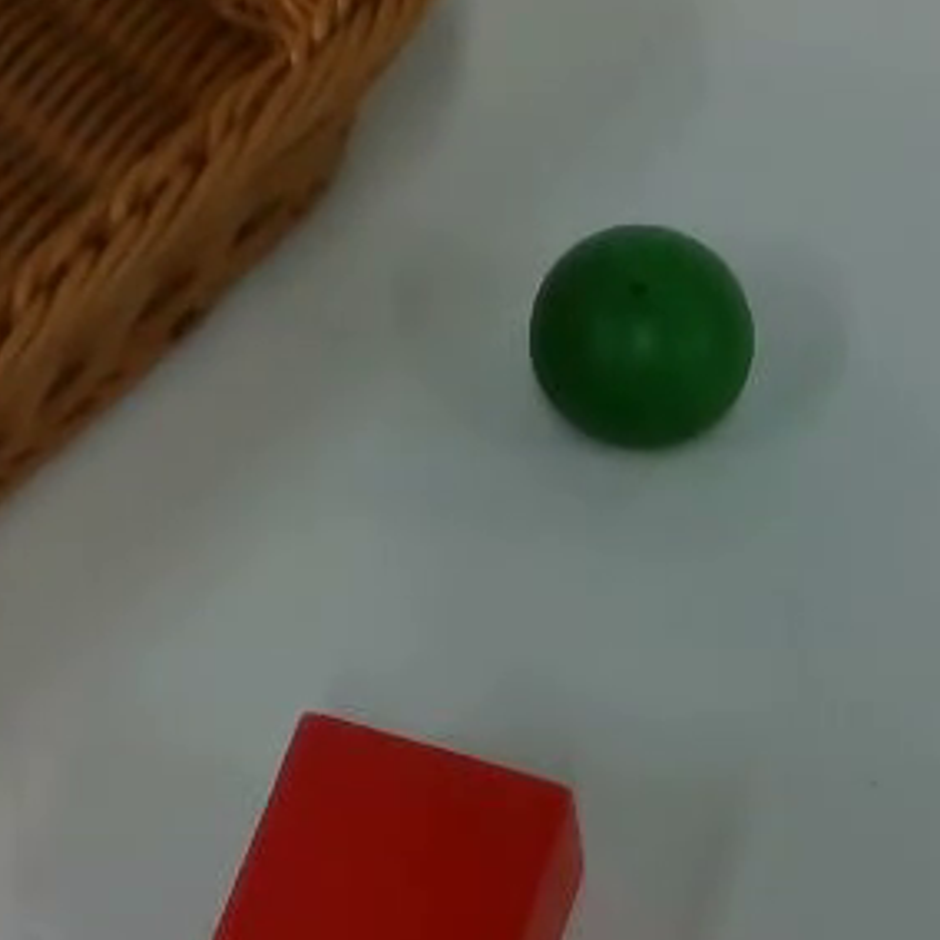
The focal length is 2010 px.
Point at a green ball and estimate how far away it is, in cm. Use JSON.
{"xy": [643, 329], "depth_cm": 38.6}
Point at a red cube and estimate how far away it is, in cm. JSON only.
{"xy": [408, 885], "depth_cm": 33.6}
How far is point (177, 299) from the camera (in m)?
0.407
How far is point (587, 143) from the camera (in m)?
0.445
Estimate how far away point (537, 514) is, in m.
0.414
